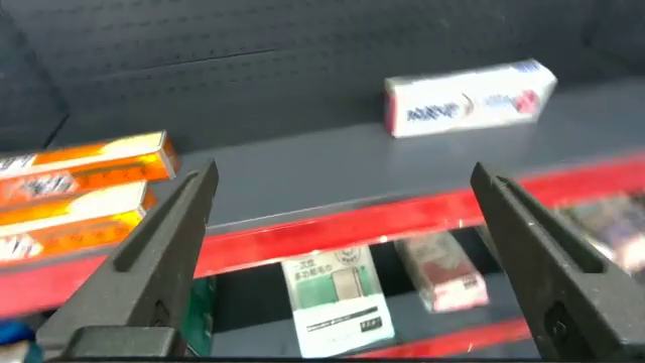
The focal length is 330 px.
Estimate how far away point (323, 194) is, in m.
0.345
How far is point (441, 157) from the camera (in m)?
0.370
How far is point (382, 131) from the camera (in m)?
0.417
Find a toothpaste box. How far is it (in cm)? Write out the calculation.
Pixel: (491, 96)
Opposite edges: (387, 109), (554, 87)
Span in the image = √((554 - 387)² + (109 - 87)²) = 168 px
Physical span ≈ 19.6 cm
Distance = focal length × physical span / span in the image = 330 × 19.6 / 168 = 38.5 cm
